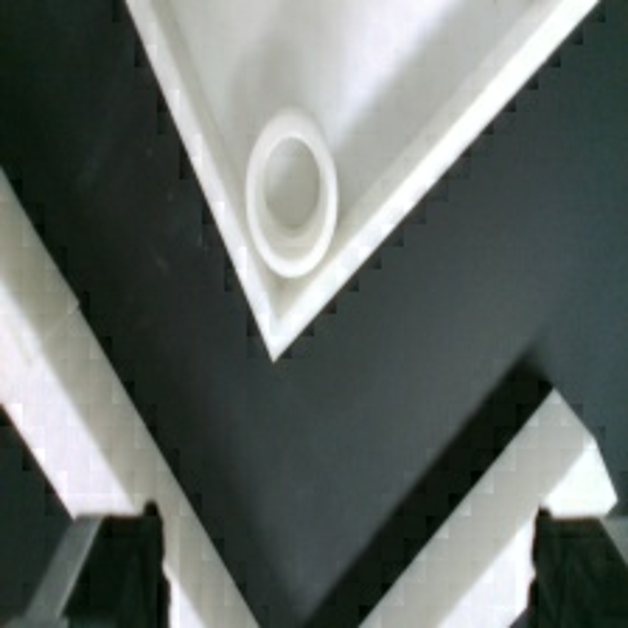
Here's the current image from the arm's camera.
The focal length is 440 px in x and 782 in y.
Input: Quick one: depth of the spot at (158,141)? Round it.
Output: 18 centimetres
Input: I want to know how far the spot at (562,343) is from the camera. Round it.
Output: 20 centimetres
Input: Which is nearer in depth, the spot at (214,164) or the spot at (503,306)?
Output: The spot at (214,164)
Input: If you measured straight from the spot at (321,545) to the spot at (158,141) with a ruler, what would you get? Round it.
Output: 12 centimetres
